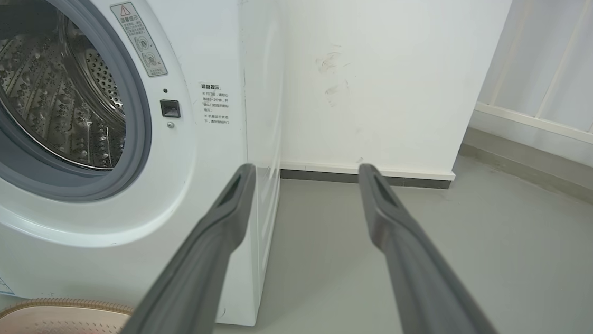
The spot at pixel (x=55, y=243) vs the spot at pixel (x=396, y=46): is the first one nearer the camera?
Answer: yes
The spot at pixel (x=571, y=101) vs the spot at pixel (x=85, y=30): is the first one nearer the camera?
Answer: no
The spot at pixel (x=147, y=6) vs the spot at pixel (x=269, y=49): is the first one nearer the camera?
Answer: yes
